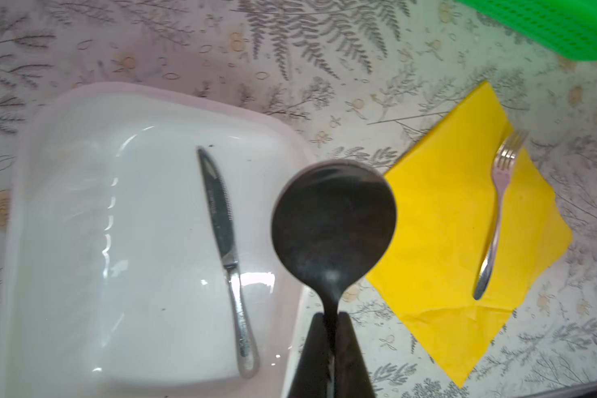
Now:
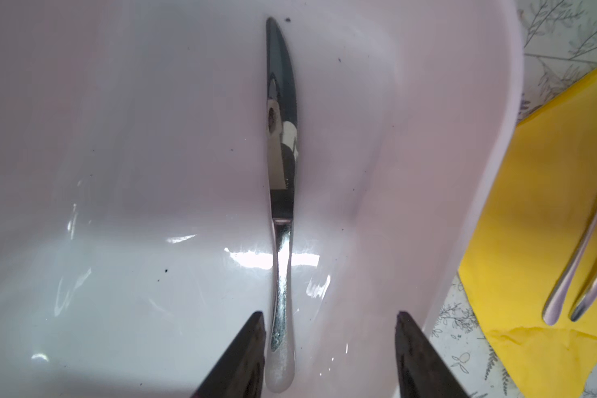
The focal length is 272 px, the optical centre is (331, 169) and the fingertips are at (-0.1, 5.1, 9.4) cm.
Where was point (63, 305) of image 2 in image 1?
[107, 338]
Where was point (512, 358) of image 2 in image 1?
[423, 334]
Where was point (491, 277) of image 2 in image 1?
[395, 277]
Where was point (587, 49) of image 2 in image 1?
[435, 104]
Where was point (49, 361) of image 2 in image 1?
[103, 371]
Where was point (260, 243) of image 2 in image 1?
[220, 278]
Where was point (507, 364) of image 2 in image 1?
[420, 339]
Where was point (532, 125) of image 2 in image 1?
[403, 166]
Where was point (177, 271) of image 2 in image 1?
[173, 304]
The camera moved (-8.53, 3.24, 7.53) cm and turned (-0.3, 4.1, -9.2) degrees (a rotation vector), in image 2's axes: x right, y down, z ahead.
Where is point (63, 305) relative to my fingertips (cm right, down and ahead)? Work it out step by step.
Match in image 1: (107, 338)
Lens distortion: small, but non-square pixels can throw off triangulation
Estimated depth ≈ 12.9 cm
Right of the camera ≈ -12.8 cm
Down from the camera ≈ 6.0 cm
Offset = (right, down, depth) - fingertips = (-12.8, 6.0, 12.9) - (-0.1, 5.1, 9.4) = (-12.7, 0.9, 3.5) cm
If I closed now, would that point be between the fingertips? no
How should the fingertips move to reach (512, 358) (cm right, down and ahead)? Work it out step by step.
Match in image 1: (423, 334)
Lens distortion: small
Corrected for the turn = (423, 334) rotated by (0.3, -4.1, 9.2) degrees = (375, 340)
Parallax in x = 375 - 512 = -137 px
Pixels from centre = 375 - 331 = 44 px
Depth = (focal length * move right - pixels from centre * move ahead) / parallax = (272 * (-8.53) - 44 * 7.53) / (-137) = (-2320.16 - 331.32) / (-137) = -2651.48 / (-137) = 19.4 cm
Right of the camera ≈ 13.0 cm
Down from the camera ≈ 12.7 cm
Offset = (right, down, depth) - fingertips = (13.0, 12.7, 19.4) - (-0.1, 5.1, 9.4) = (13.1, 7.6, 10.0) cm
If I closed now, would that point be between the fingertips? no
